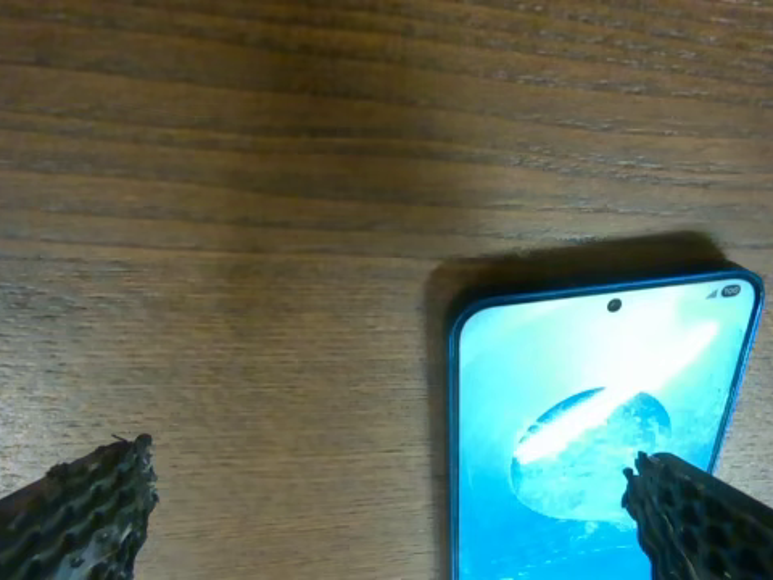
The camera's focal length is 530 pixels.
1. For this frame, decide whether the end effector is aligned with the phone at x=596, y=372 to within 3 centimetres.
no
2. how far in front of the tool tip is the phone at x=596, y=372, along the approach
3.3 centimetres
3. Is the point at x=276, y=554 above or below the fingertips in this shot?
below
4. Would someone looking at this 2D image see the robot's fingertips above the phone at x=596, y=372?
no
